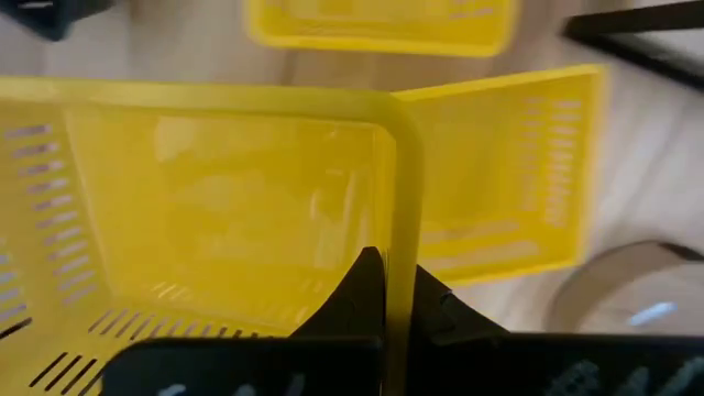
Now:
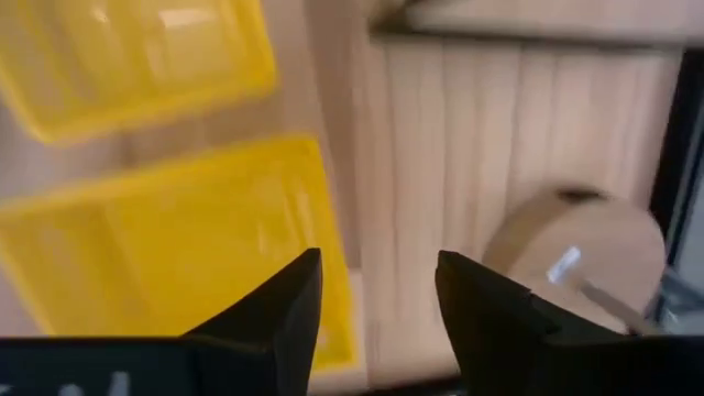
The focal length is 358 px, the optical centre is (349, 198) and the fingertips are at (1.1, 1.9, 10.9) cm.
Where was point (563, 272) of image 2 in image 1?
[650, 320]
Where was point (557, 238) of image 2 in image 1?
[659, 287]
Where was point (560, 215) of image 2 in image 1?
[671, 266]
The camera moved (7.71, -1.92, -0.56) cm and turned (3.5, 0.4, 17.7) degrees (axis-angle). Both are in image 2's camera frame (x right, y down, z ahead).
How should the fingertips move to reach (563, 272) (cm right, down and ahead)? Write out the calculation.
In image 1: (650, 320)
Lens distortion: small
With the camera's turn undone = (650, 320) rotated by (-3.5, -0.4, -17.7) degrees = (676, 245)
Parallax in x = 676 - 563 = 113 px
Pixels from centre = 676 - 349 = 327 px
Depth = (focal length * move right - pixels from centre * move ahead) / parallax = (358 * 7.71 - 327 * (-0.56)) / 113 = (2760.18 - (-183.12)) / 113 = 2943.3 / 113 = 26.0 cm
Right of the camera ≈ 15.7 cm
Down from the camera ≈ 5.4 cm
From the fingertips = (right, down, depth) - fingertips = (15.7, 5.4, 26.0) - (1.1, 1.9, 10.9) = (14.6, 3.5, 15.1) cm
Would the fingertips close on that exact spot? no
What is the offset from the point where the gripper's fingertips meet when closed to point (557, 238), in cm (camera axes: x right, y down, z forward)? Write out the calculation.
In image 1: (659, 287)
Lens distortion: small
With the camera's turn undone = (659, 287) rotated by (-3.5, -0.4, -17.7) degrees = (673, 210)
Parallax in x = 673 - 557 = 116 px
Pixels from centre = 673 - 349 = 324 px
Depth = (focal length * move right - pixels from centre * move ahead) / parallax = (358 * 7.71 - 324 * (-0.56)) / 116 = (2760.18 - (-181.44)) / 116 = 2941.62 / 116 = 25.4 cm
Right of the camera = (x - centre x) * depth / focal length = (557 - 349) * 25.4 / 358 = 14.8 cm
Down from the camera = (y - centre y) * depth / focal length = (238 - 198) * 25.4 / 358 = 2.8 cm
From the fingertips = (right, down, depth) - fingertips = (14.8, 2.8, 25.4) - (1.1, 1.9, 10.9) = (13.7, 0.9, 14.5) cm
Would the fingertips close on that exact spot? no
